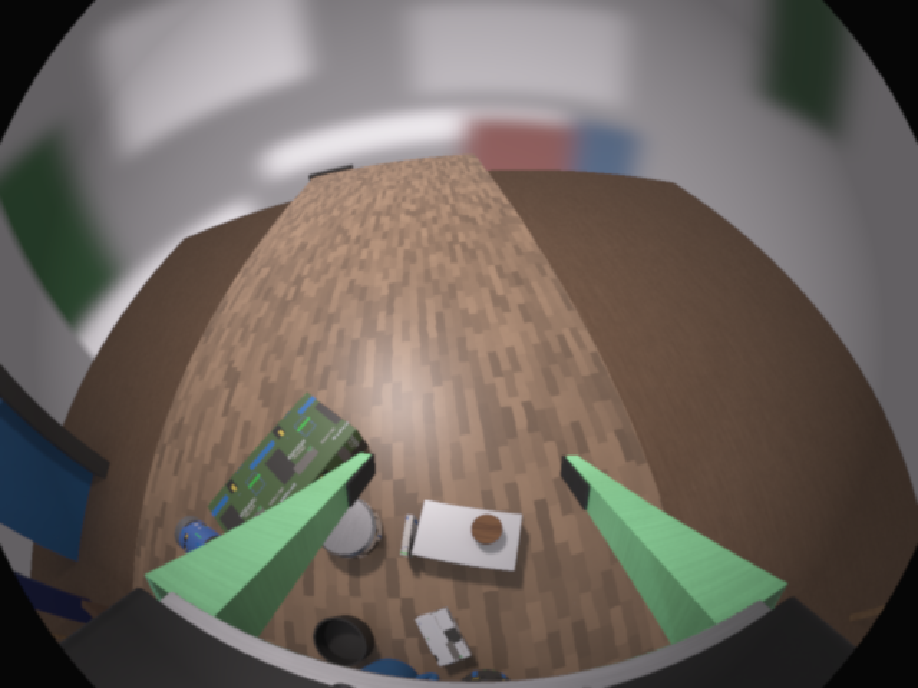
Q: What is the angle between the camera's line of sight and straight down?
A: 42 degrees
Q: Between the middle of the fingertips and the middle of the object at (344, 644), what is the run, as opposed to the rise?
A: 8.7 inches
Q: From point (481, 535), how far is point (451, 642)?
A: 5.5 inches
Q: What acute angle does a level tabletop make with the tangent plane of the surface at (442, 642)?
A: 0 degrees
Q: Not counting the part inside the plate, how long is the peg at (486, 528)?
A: 0.6 inches
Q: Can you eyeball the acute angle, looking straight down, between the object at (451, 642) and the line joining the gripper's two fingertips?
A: 64 degrees
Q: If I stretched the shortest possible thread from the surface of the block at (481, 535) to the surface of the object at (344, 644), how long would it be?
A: 4.6 inches
